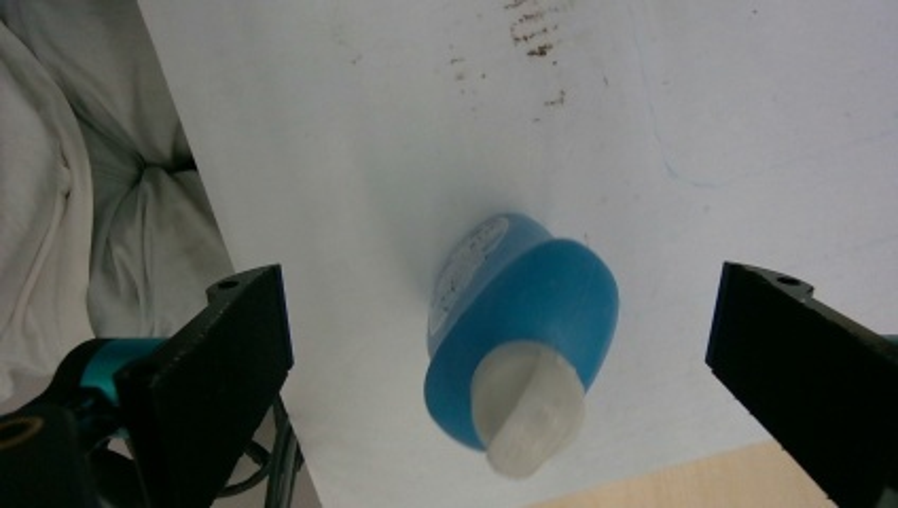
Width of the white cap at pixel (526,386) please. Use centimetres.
3 centimetres

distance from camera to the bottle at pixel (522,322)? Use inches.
6 inches

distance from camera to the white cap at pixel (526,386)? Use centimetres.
14 centimetres

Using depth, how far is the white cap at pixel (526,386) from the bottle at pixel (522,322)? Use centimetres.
2 centimetres

